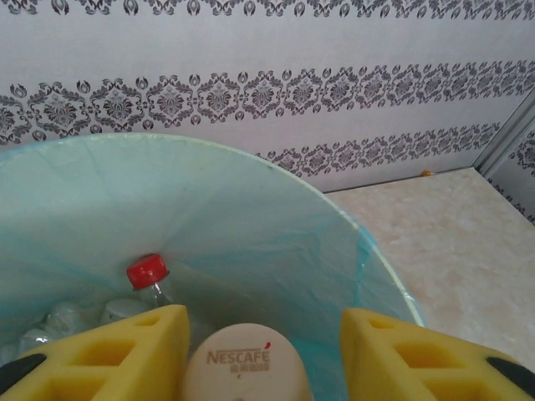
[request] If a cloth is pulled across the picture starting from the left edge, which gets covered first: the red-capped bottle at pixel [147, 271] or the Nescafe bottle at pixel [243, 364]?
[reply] the red-capped bottle
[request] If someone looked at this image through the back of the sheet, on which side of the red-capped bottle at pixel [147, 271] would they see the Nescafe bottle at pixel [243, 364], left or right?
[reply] left
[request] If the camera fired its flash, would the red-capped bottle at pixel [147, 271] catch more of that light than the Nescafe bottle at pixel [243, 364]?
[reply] no
